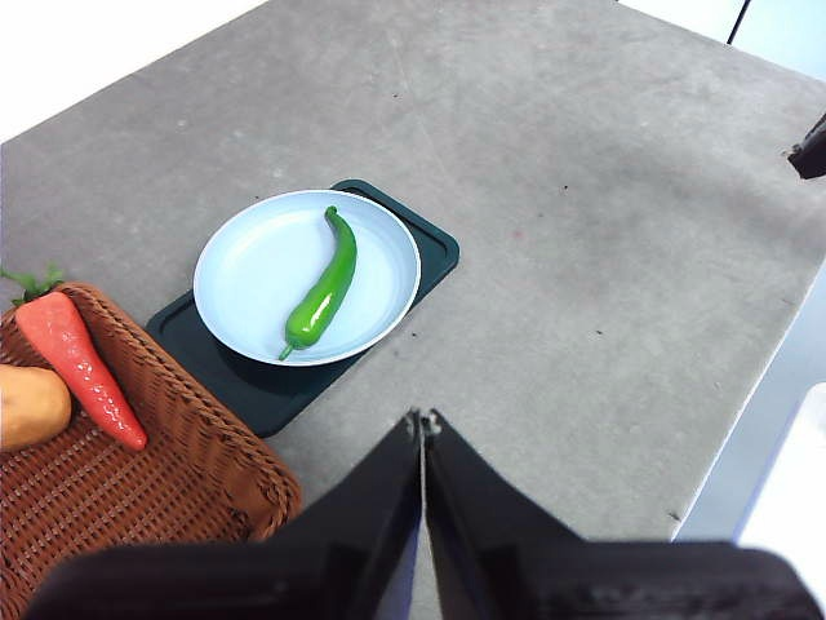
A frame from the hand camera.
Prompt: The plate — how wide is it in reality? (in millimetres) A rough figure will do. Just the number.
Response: 201

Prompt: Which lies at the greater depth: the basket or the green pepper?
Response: green pepper

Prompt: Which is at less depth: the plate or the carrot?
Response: carrot

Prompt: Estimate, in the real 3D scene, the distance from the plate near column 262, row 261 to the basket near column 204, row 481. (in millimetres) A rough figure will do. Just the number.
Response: 220

